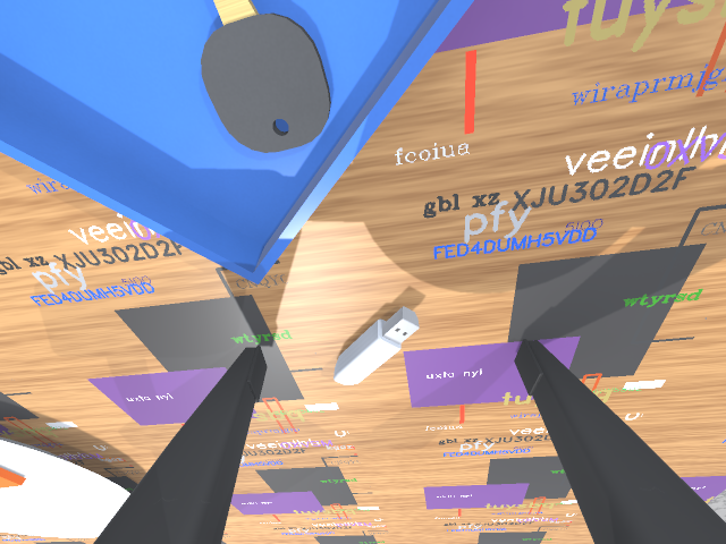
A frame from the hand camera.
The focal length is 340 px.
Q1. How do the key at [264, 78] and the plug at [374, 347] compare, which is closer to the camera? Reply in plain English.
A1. The nearer to the camera, of the key at [264, 78] and the plug at [374, 347], is the key.

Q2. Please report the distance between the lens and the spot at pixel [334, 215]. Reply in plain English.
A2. From the look of it, the spot at pixel [334, 215] is 0.106 m from the camera.

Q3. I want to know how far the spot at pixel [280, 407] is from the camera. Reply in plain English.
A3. In this image, the depth of the spot at pixel [280, 407] is roughly 0.178 m.

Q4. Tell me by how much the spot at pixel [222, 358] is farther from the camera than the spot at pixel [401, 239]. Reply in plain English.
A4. Depth-wise, the spot at pixel [222, 358] exceeds the spot at pixel [401, 239] by 0.042 m.

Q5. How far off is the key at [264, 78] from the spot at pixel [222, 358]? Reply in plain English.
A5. Taking depth into account, the spot at pixel [222, 358] and the key at [264, 78] are 0.119 m apart.

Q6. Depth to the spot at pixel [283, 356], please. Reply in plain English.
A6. The spot at pixel [283, 356] has a depth from the camera of 0.151 m.

